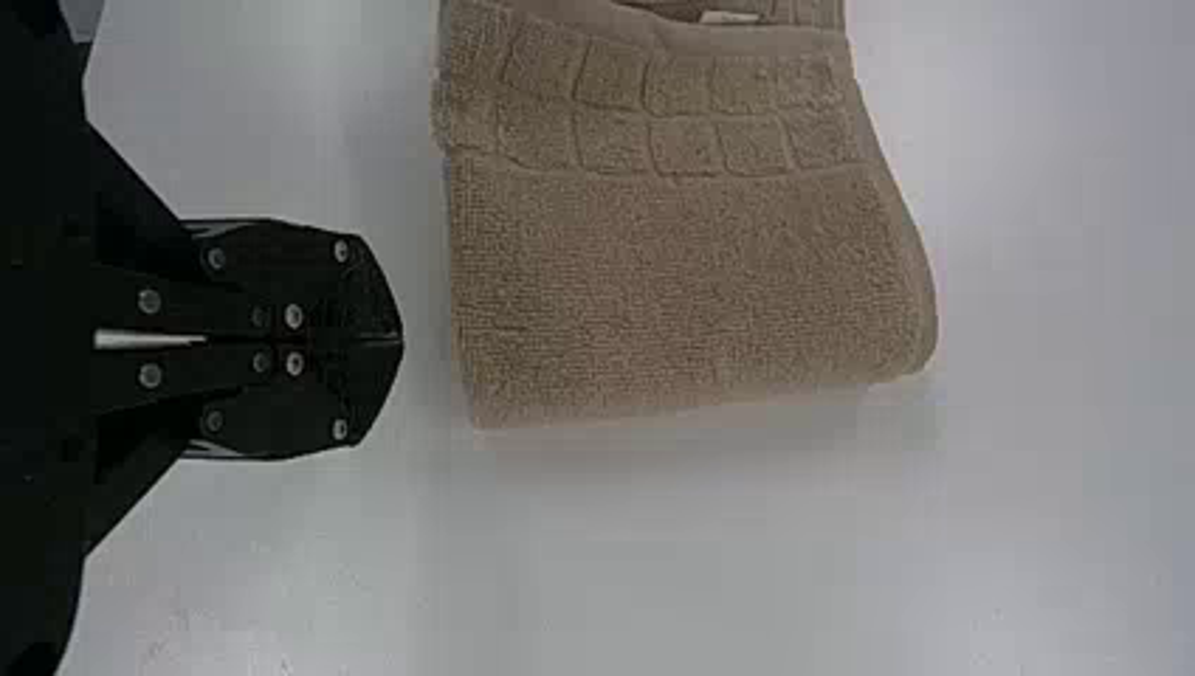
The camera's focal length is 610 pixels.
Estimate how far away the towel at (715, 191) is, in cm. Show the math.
True size ≈ 17.9 cm
Edges: (451, 214), (889, 176)
Size in the image = sqrt((889 - 451)^2 + (214 - 176)^2) = 440 px
Distance from the camera = focal length * true size / size in the image = 610 * 17.9 / 440 = 24.8 cm
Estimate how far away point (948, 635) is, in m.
0.23
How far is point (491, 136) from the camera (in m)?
0.23
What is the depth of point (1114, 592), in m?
0.24
